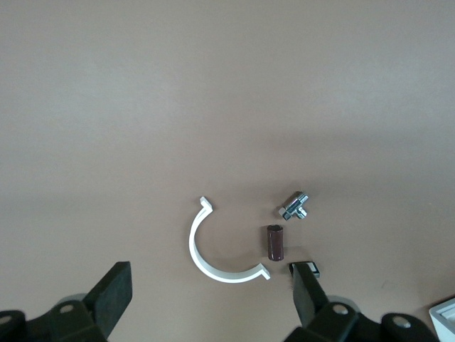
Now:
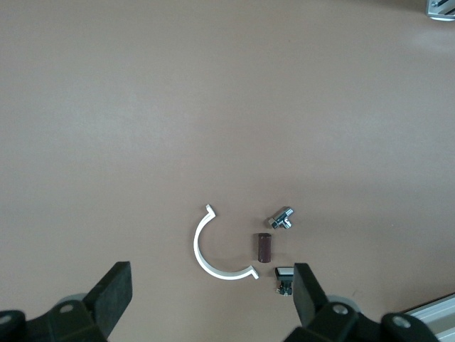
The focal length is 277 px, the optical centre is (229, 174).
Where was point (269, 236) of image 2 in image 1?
[280, 229]
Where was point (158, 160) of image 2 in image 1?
[135, 147]
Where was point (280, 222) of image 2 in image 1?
[293, 212]
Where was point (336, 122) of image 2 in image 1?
[359, 80]
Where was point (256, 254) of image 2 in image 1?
[265, 249]
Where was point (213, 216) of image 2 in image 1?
[210, 210]
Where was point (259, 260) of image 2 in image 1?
[270, 257]
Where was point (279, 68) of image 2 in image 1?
[282, 11]
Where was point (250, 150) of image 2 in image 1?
[250, 125]
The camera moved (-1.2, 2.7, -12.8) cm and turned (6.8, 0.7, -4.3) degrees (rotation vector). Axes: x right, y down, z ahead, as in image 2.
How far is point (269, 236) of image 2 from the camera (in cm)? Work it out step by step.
Match in image 1: (280, 229)
Lens distortion: small
Without the rotation = (280, 229) rotated by (-6.8, -0.7, 4.3) degrees = (272, 268)
Parallax in y = 268 - 236 = 32 px
Pixels from centre = 268 - 174 = 94 px
Depth = (focal length · move down - pixels from centre · move ahead) / parallax = (277 · 2.7 - 94 · (-12.8)) / 32 = (747.9 - (-1203.2)) / 32 = 1951.1 / 32 = 61.0 cm
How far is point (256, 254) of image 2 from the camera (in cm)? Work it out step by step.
Match in image 1: (265, 249)
Lens distortion: small
Without the rotation = (265, 249) rotated by (-6.8, -0.7, 4.3) degrees = (256, 288)
Parallax in y = 288 - 254 = 34 px
Pixels from centre = 288 - 174 = 114 px
Depth = (focal length · move down - pixels from centre · move ahead) / parallax = (277 · 2.7 - 114 · (-12.8)) / 34 = (747.9 - (-1459.2)) / 34 = 2207.1 / 34 = 64.9 cm
